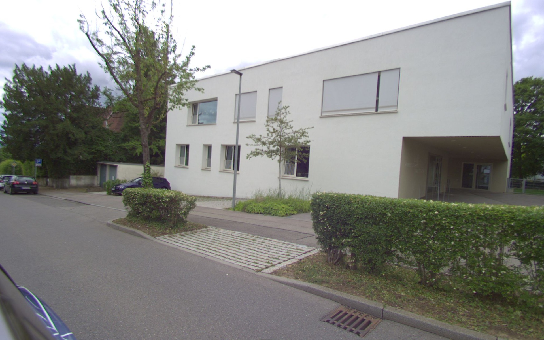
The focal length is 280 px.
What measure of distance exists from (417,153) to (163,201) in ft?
40.9

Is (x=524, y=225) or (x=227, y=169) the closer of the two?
(x=524, y=225)

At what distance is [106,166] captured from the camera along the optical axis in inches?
1102

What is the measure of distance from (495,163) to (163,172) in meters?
31.4

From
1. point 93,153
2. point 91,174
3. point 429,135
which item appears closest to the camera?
point 429,135

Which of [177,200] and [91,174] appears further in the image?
[91,174]

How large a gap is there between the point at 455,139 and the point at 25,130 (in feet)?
103

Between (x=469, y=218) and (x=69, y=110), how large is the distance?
33603 millimetres

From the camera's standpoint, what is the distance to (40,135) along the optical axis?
26.9m

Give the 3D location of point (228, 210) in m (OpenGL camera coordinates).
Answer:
(-1.66, -1.72, -11.91)

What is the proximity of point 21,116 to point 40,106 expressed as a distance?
415 cm

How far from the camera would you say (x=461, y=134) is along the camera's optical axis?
10.9 metres

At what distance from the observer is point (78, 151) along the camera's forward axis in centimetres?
2663

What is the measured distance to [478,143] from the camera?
44.4ft

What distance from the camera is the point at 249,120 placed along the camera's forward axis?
18.5 m

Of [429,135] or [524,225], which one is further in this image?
[429,135]

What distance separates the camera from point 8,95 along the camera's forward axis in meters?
24.9

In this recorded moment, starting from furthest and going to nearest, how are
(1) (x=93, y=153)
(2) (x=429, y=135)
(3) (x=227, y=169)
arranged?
(1) (x=93, y=153), (3) (x=227, y=169), (2) (x=429, y=135)

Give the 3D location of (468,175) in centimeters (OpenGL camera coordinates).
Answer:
(2279, -71, -3206)

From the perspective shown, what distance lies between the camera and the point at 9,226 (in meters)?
8.06

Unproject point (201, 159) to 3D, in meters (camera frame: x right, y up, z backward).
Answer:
(-5.13, 0.68, -21.83)

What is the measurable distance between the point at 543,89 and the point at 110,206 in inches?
1990

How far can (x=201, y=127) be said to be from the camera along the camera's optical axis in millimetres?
21844
